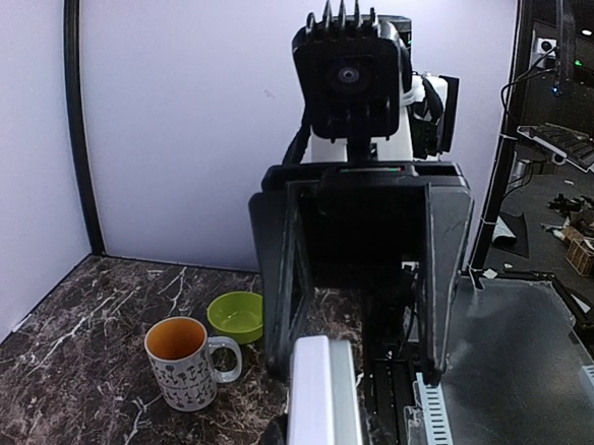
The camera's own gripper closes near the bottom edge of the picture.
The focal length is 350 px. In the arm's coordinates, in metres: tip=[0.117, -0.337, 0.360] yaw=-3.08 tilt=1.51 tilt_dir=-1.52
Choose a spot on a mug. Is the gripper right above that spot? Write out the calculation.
Mug: at (179, 347)
Spot straight below the gripper: (325, 429)
Offset right in the image ~ -0.189 m
Offset up in the image ~ 0.287 m
Image right, in the arm's axes = (cos(yaw), sin(yaw)) = (cos(-3.08), sin(-3.08)) = (-0.998, -0.062)
Image up, in the arm's axes = (-sin(yaw), cos(yaw)) = (0.062, -0.998)
Move = offset right * image right + offset up * image up = -0.189 * (-0.998, -0.062) + 0.287 * (0.062, -0.998) = (0.206, -0.275) m
New position = tip + move = (0.117, -0.337) + (0.206, -0.275) = (0.323, -0.612) m
Length of the move = sqrt(0.206**2 + (-0.275)**2) = 0.344 m
Lined up (within 0.02 m)? 0.344 >= 0.02, so no
